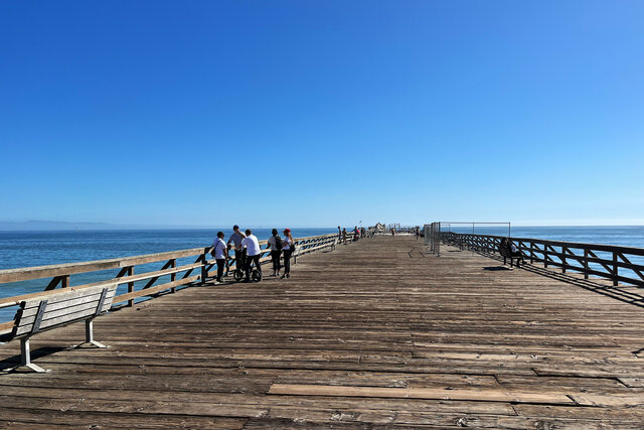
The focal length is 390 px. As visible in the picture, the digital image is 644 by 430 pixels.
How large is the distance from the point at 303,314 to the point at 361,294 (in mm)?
2555

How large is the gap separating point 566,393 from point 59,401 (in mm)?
4861

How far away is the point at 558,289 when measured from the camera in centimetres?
1008

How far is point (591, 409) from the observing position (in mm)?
3422

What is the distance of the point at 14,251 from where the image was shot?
72.5m

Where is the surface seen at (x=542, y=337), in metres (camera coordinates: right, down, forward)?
(3.25, 1.81, 5.68)

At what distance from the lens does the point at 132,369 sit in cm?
449

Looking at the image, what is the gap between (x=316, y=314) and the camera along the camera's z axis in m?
7.30

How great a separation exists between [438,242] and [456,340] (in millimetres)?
17308

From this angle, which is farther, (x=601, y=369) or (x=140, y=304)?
(x=140, y=304)

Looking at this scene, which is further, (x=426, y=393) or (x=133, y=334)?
(x=133, y=334)

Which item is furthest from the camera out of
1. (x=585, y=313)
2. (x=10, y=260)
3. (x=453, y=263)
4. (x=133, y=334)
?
(x=10, y=260)

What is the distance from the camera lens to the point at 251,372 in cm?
436

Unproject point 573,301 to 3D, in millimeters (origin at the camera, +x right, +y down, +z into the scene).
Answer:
(5513, 1900, 8469)

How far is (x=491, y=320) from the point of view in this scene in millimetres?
6719

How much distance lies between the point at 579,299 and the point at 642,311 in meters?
1.33

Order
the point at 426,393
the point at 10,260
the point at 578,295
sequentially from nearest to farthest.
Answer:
the point at 426,393 → the point at 578,295 → the point at 10,260

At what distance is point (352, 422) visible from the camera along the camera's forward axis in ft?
10.5

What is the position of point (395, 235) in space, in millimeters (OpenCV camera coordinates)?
(12476, 3395, 65062)

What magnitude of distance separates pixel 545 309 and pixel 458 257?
13516 mm

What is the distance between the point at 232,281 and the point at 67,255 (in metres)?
60.4

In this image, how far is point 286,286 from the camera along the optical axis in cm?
1093

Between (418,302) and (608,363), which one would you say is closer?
(608,363)
